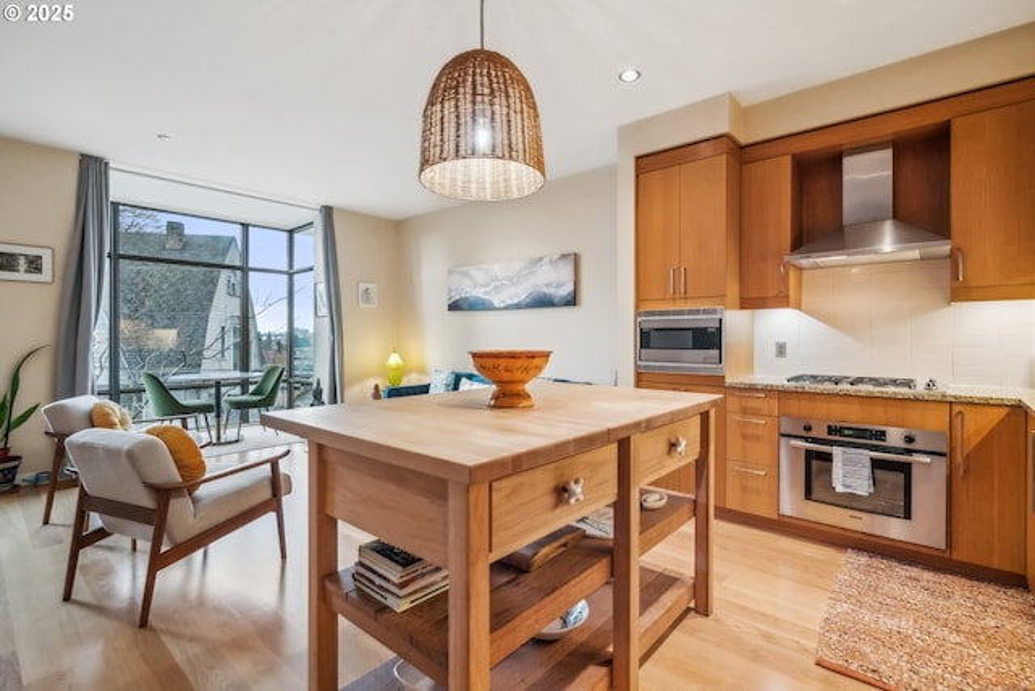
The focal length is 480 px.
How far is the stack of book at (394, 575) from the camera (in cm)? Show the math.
Edge pixels: (358, 548), (447, 588)
Actual size ≈ 26.9 cm
Size in the image = √((447 − 358)² + (588 − 548)²) = 98 px
Distance = focal length × actual size ÷ size in the image = 480 × 26.9 ÷ 98 = 131.8 cm
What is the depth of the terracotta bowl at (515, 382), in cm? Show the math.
Edge pixels: (469, 354), (551, 354)
Actual size ≈ 27.1 cm
Size in the image = 551 − 469 = 82 px
Distance = focal length × actual size ÷ size in the image = 480 × 27.1 ÷ 82 = 158.6 cm
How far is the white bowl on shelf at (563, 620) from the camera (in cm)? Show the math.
Edge pixels: (537, 640), (588, 602)
Actual size ≈ 21.0 cm
Size in the image = √((588 − 537)² + (640 − 602)²) = 64 px
Distance = focal length × actual size ÷ size in the image = 480 × 21.0 ÷ 64 = 157.5 cm
